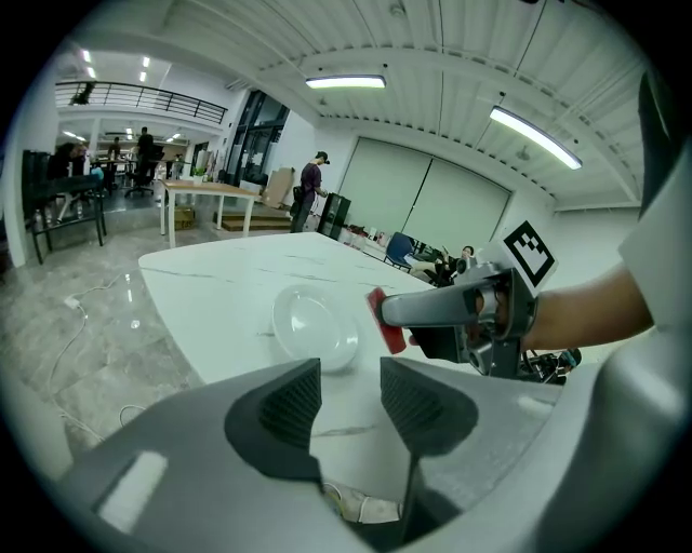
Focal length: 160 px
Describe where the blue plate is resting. The plate is actually white, and it is resting on a white table with faint grey veining.
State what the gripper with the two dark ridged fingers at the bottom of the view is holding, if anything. It isn't holding anything; its fingers are open and empty.
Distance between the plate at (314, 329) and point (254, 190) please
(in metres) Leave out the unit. 5.141
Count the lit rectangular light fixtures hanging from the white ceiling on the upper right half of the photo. There are two lit fixtures hanging there.
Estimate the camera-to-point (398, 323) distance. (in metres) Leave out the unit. 0.123
